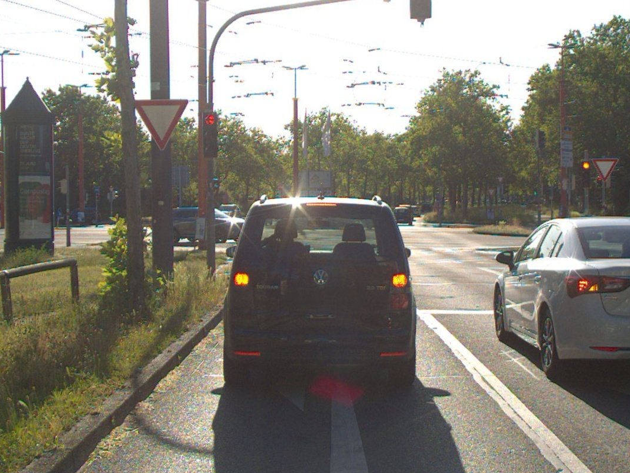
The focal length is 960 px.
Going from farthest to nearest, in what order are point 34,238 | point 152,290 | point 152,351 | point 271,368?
point 34,238
point 152,290
point 152,351
point 271,368

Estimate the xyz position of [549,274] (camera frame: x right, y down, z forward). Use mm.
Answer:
(2268, 357, 9212)

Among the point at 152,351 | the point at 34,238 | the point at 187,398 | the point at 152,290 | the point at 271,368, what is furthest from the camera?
the point at 34,238

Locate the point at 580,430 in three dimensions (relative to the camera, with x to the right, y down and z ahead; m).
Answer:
(1.89, 1.32, 6.80)

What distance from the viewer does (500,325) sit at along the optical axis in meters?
12.0

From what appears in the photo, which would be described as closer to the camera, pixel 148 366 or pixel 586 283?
pixel 586 283

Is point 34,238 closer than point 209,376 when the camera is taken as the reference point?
No

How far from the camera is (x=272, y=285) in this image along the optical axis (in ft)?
26.3

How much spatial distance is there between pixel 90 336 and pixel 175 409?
2.31 metres

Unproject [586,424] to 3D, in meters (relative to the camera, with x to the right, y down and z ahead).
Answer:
(1.98, 1.30, 7.00)

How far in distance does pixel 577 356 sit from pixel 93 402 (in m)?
4.22

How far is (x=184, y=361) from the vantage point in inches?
382

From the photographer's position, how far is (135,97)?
489 inches

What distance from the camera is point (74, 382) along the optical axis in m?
7.81

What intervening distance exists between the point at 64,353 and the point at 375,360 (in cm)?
269

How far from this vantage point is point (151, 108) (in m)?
14.4

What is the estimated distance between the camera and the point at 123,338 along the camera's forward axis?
31.9ft

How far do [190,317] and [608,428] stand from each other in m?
6.39

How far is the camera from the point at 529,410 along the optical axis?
735 cm

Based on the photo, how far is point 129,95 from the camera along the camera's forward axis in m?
12.3

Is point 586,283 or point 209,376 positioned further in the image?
point 209,376

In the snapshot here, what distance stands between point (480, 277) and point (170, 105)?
11.2m

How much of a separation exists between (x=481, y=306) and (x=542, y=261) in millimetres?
5995
